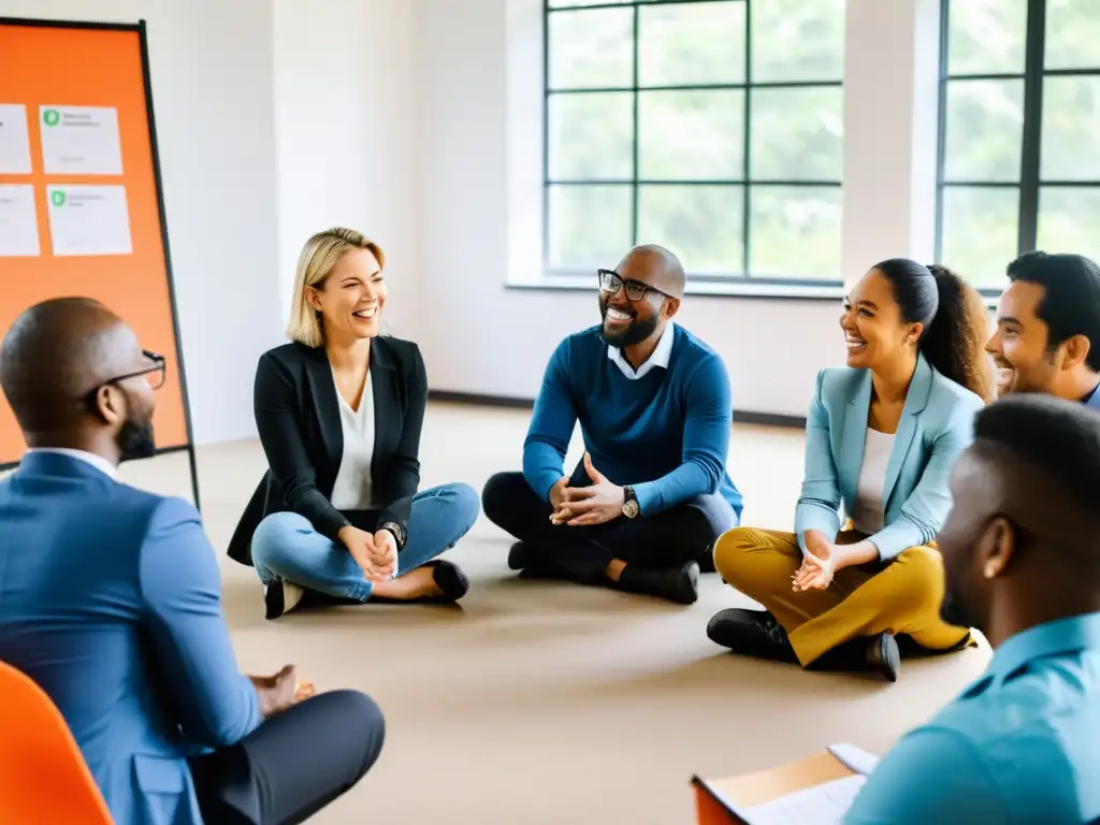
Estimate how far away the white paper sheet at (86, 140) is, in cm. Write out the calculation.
Edge pixels: (41, 140), (120, 140)
True size ≈ 29.5 cm
Apparent size = 120 - 41 = 79 px
Focal length ≈ 1430 px
Depth = focal length * true size / apparent size = 1430 * 29.5 / 79 = 534.0 cm
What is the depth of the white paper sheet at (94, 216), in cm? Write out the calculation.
Edge pixels: (48, 220), (129, 220)
True size ≈ 30.2 cm
Apparent size = 129 - 48 = 81 px
Depth = focal length * true size / apparent size = 1430 * 30.2 / 81 = 533.2 cm
